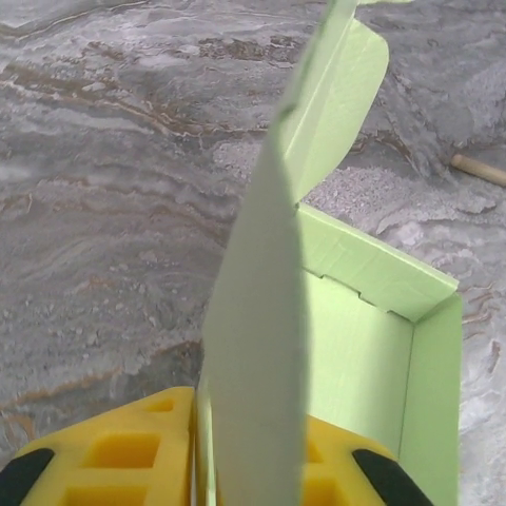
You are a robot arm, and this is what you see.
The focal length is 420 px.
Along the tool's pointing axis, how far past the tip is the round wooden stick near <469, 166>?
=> 26.3 centimeters.
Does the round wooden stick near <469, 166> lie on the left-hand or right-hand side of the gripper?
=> That's right.
